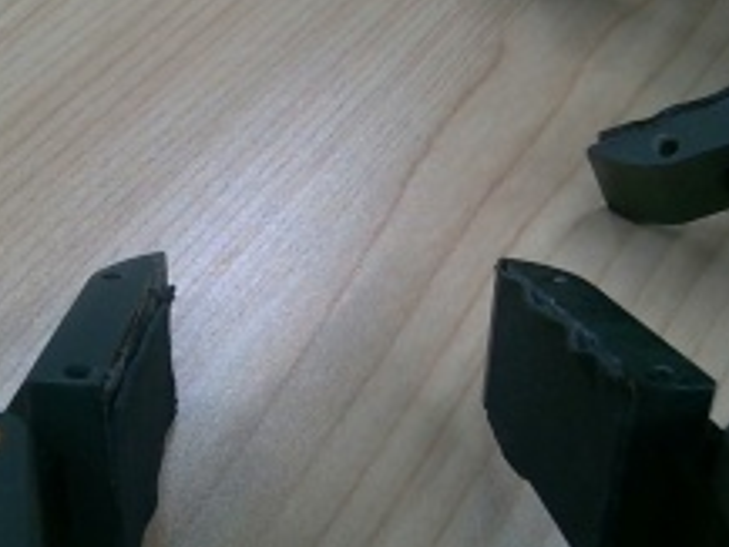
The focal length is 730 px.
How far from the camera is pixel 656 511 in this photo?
0.238 ft

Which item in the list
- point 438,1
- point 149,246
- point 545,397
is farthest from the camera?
point 438,1

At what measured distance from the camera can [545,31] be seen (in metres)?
0.165

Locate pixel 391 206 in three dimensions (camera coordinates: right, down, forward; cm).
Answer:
(0.4, -1.2, 13.3)

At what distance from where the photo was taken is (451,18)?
160 millimetres

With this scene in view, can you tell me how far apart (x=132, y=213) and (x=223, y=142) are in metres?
0.022

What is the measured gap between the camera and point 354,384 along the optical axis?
0.379ft

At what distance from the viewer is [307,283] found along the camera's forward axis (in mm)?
122

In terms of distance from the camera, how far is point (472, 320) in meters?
0.127

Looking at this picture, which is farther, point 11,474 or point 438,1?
point 438,1

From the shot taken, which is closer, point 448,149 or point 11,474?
point 11,474

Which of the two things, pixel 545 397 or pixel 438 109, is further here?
pixel 438 109

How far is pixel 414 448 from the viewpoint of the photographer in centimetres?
11.3

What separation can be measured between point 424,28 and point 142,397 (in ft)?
0.359

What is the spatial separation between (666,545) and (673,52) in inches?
5.09

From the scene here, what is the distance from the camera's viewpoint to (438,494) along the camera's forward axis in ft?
0.364

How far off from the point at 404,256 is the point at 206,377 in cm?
4.1

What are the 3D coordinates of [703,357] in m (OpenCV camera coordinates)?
(0.058, 0.015, 0.135)

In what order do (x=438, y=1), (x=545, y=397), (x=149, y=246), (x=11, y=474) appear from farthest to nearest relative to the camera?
1. (x=438, y=1)
2. (x=149, y=246)
3. (x=545, y=397)
4. (x=11, y=474)

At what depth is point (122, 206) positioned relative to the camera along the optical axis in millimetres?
119

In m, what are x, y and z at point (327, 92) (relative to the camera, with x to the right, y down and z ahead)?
(-0.008, -0.035, 0.142)

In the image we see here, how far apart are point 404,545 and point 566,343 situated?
4.4 centimetres

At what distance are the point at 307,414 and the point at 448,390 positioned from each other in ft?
0.078
